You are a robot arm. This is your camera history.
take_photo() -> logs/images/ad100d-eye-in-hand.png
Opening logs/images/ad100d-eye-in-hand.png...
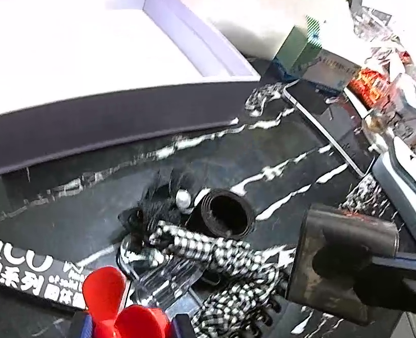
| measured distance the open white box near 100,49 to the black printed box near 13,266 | 0.247 m. |
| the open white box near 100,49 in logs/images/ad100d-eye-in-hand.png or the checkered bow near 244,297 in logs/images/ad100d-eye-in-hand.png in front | The checkered bow. |
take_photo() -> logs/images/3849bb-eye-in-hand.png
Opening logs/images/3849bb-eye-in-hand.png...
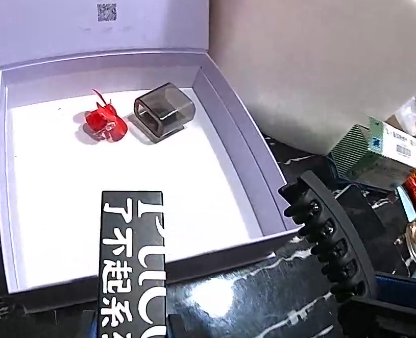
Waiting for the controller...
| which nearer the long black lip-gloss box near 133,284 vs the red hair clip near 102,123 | The long black lip-gloss box. |
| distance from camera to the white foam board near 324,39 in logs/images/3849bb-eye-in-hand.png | 0.282 m. |
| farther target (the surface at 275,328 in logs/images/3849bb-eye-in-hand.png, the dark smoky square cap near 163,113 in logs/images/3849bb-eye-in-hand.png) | The dark smoky square cap near 163,113 in logs/images/3849bb-eye-in-hand.png. |
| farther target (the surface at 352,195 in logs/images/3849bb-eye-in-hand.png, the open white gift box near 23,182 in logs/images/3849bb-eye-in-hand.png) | The surface at 352,195 in logs/images/3849bb-eye-in-hand.png. |
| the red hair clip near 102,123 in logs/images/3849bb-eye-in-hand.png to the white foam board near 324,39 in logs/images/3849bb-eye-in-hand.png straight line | 0.237 m. |
